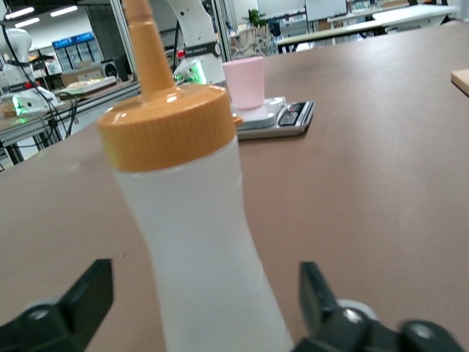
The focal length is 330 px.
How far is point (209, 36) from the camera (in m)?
1.13
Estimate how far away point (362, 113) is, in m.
0.56
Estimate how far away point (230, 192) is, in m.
0.12
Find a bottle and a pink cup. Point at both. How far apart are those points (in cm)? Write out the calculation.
Bottle: pixel (171, 143), depth ≈ 10.6 cm
Pink cup: pixel (244, 73), depth ≈ 56.0 cm
Difference in the image plane ≈ 13.4 cm
Depth difference = 56.0 − 10.6 = 45.4 cm
Total distance = √(difference in the image plane² + depth difference²) = √(13.4² + 45.4²) = 47.3 cm
